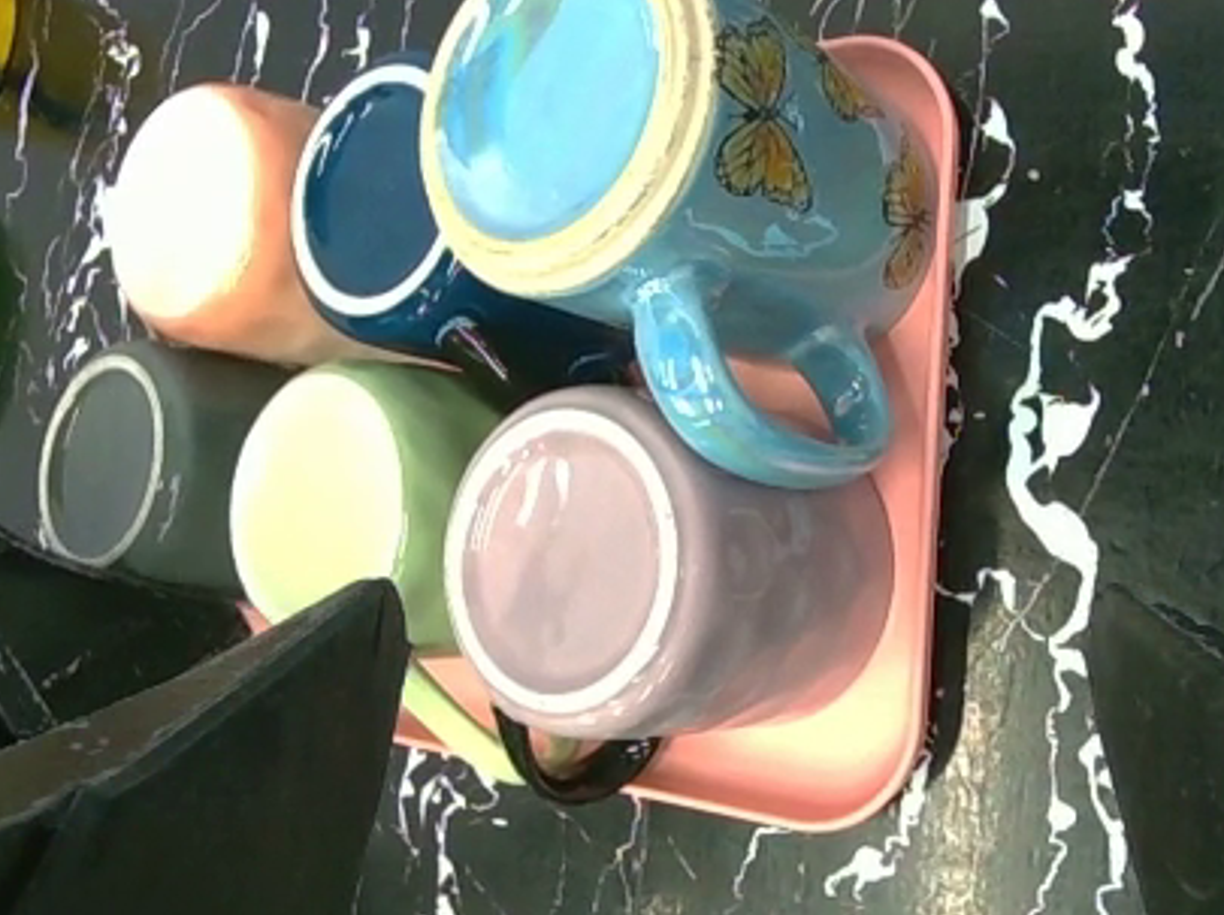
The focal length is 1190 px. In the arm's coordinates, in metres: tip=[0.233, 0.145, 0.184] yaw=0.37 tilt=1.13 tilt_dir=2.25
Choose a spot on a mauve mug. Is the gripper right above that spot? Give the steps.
Mauve mug: pixel (624, 590)
Going straight down, the gripper lands at: (1131, 621)
Offset right in the image ≈ -0.086 m
Offset up in the image ≈ 0.008 m
Image right, in the arm's axes = (cos(yaw), sin(yaw)) = (cos(0.37), sin(0.37)) = (0.932, 0.362)
Image up, in the arm's axes = (-sin(yaw), cos(yaw)) = (-0.362, 0.932)
Move = offset right × image right + offset up × image up = -0.086 × (0.932, 0.362) + 0.008 × (-0.362, 0.932) = (-0.083, -0.024) m
Target = tip + move = (0.233, 0.145) + (-0.083, -0.024) = (0.150, 0.121) m
Length of the move = √((-0.083)² + (-0.024)²) = 0.086 m
Lined up (within 0.02 m)? 0.086 ≥ 0.02, so no
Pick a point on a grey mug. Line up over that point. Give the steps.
Grey mug: pixel (104, 457)
Going straight down, the gripper lands at: (1131, 621)
Offset right in the image ≈ -0.295 m
Offset up in the image ≈ 0.056 m
Image right, in the arm's axes = (cos(yaw), sin(yaw)) = (cos(0.37), sin(0.37)) = (0.932, 0.362)
Image up, in the arm's axes = (-sin(yaw), cos(yaw)) = (-0.362, 0.932)
Move = offset right × image right + offset up × image up = -0.295 × (0.932, 0.362) + 0.056 × (-0.362, 0.932) = (-0.295, -0.055) m
Target = tip + move = (0.233, 0.145) + (-0.295, -0.055) = (-0.062, 0.090) m
Length of the move = √((-0.295)² + (-0.055)²) = 0.300 m
Lined up already (within 0.02 m)? 0.300 ≥ 0.02, so no
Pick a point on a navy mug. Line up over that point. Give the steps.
Navy mug: pixel (382, 212)
Going straight down, the gripper lands at: (1131, 621)
Offset right in the image ≈ -0.171 m
Offset up in the image ≈ 0.113 m
Image right, in the arm's axes = (cos(yaw), sin(yaw)) = (cos(0.37), sin(0.37)) = (0.932, 0.362)
Image up, in the arm's axes = (-sin(yaw), cos(yaw)) = (-0.362, 0.932)
Move = offset right × image right + offset up × image up = -0.171 × (0.932, 0.362) + 0.113 × (-0.362, 0.932) = (-0.200, 0.043) m
Target = tip + move = (0.233, 0.145) + (-0.200, 0.043) = (0.033, 0.188) m
Length of the move = √((-0.200)² + 0.043²) = 0.205 m
Lined up already (within 0.02 m)? 0.205 ≥ 0.02, so no
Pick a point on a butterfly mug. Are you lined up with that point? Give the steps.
Butterfly mug: pixel (654, 107)
Going straight down, the gripper lands at: (1131, 621)
Offset right in the image ≈ -0.053 m
Offset up in the image ≈ 0.100 m
Image right, in the arm's axes = (cos(yaw), sin(yaw)) = (cos(0.37), sin(0.37)) = (0.932, 0.362)
Image up, in the arm's axes = (-sin(yaw), cos(yaw)) = (-0.362, 0.932)
Move = offset right × image right + offset up × image up = -0.053 × (0.932, 0.362) + 0.100 × (-0.362, 0.932) = (-0.086, 0.074) m
Target = tip + move = (0.233, 0.145) + (-0.086, 0.074) = (0.147, 0.219) m
Length of the move = √((-0.086)² + 0.074²) = 0.113 m
Lined up (within 0.02 m)? 0.113 ≥ 0.02, so no
